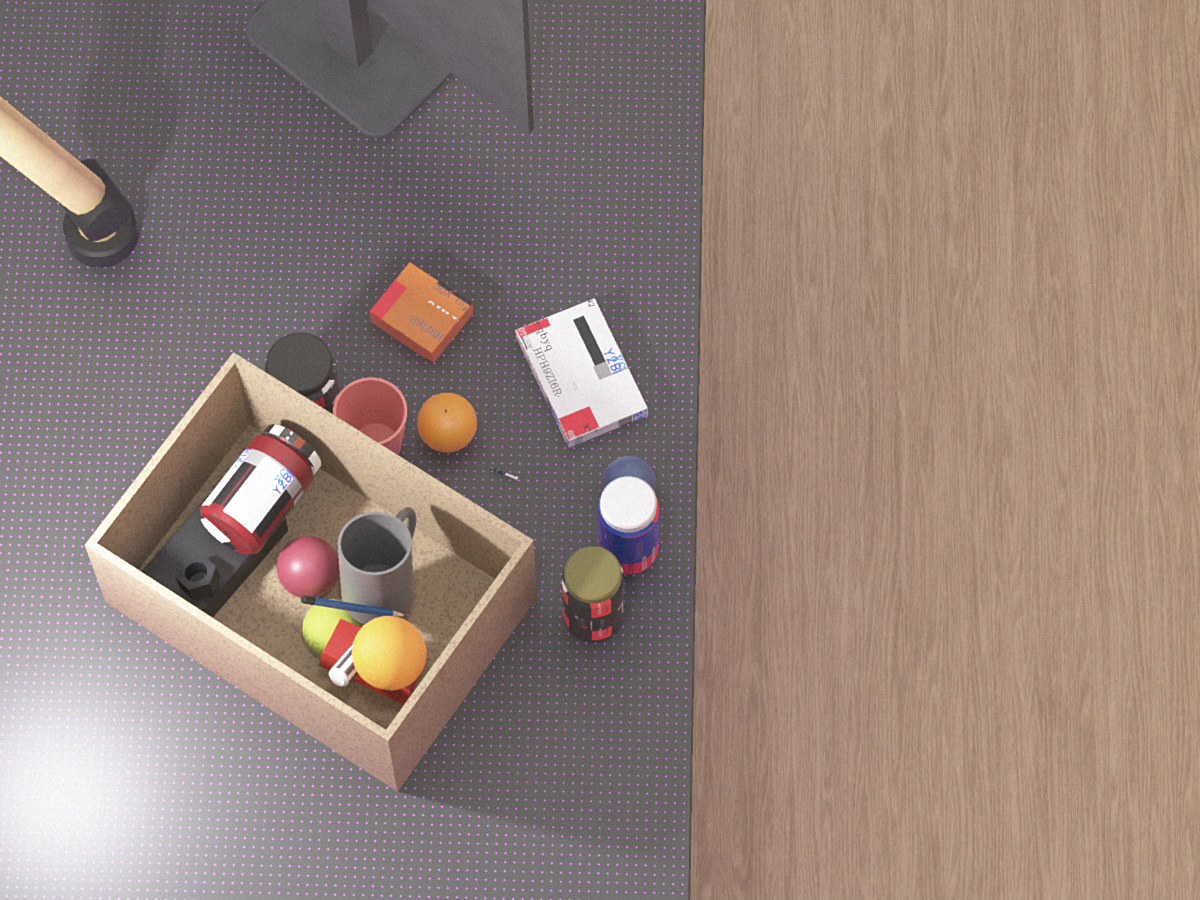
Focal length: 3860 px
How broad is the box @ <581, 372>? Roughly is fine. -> I'd say 0.1 m.
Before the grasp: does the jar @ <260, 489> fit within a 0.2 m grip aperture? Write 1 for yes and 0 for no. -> 1
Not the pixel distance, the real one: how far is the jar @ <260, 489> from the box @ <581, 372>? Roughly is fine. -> 0.4 m or so.
